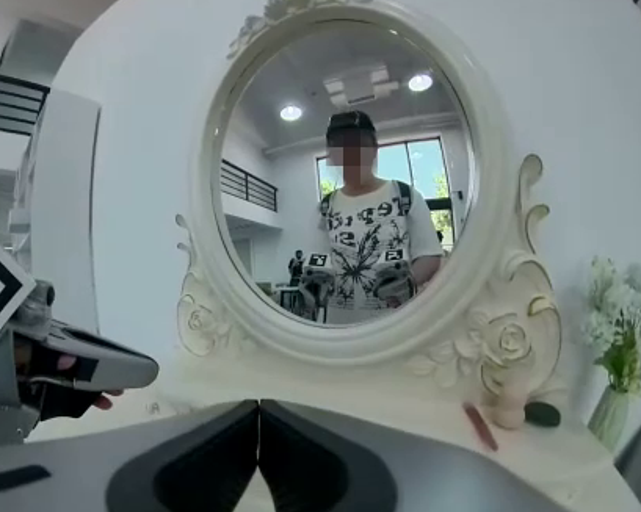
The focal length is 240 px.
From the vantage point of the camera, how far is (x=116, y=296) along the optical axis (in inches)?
23.98

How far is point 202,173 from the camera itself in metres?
0.43

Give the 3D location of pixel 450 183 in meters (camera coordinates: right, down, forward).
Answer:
(0.187, -0.102, 0.332)

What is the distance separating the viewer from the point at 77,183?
0.64 metres

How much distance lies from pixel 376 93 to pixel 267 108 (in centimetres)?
20.7

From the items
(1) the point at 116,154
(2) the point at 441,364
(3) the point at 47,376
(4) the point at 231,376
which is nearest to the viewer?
(3) the point at 47,376

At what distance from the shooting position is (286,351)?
0.35 meters

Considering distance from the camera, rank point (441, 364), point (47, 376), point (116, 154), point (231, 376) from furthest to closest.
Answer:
point (116, 154), point (231, 376), point (441, 364), point (47, 376)

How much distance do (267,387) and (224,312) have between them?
15.6 cm

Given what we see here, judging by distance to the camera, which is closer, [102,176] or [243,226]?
[243,226]

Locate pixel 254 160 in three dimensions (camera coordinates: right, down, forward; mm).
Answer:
(-120, -188, 435)

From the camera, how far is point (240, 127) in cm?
44.4

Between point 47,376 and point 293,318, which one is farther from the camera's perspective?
point 293,318

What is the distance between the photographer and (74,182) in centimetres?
62.1

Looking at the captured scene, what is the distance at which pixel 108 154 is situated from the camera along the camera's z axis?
25.25 inches

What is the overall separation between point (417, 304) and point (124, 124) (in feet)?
3.28

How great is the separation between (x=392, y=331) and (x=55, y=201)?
1.16 meters

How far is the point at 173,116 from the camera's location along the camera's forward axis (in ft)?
1.61

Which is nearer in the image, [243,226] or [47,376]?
[47,376]

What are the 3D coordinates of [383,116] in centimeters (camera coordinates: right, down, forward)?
(10.7, -22.1, 36.5)

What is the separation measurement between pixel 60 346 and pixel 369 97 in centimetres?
50.0

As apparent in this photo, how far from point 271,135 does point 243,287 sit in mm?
293

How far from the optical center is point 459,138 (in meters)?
0.32
